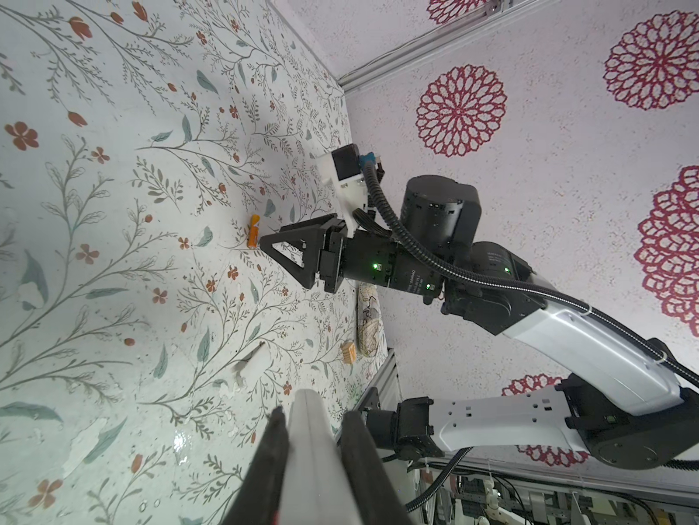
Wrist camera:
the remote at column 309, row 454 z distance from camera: 7.4 centimeters
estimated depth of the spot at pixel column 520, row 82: 73.3 centimeters
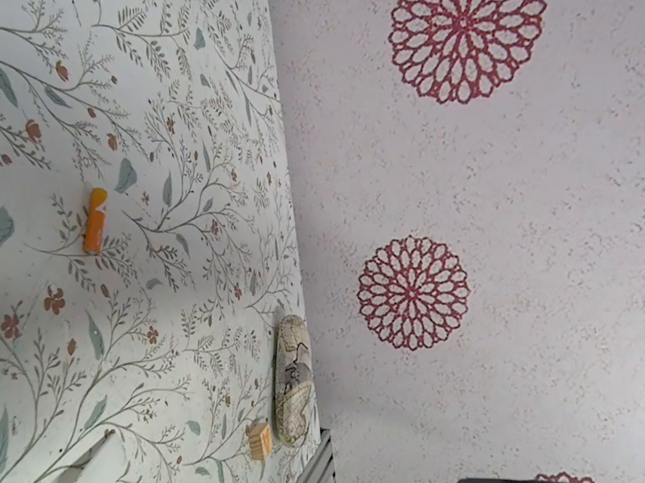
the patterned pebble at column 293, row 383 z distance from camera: 61.0 centimeters
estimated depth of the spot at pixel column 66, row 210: 30.4 centimeters
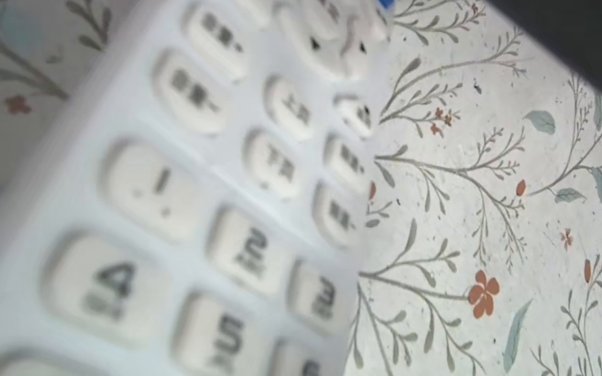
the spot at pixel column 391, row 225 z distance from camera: 14.8 centimeters
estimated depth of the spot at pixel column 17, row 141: 9.6 centimeters
